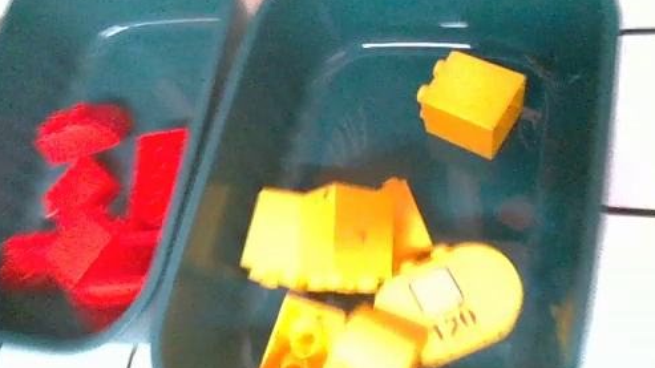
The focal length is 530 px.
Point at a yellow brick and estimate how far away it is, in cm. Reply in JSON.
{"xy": [472, 102], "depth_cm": 25.0}
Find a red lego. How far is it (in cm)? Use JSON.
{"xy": [79, 132], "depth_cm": 32.1}
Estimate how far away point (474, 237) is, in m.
0.258
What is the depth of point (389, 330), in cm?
21.9
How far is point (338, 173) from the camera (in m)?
0.291
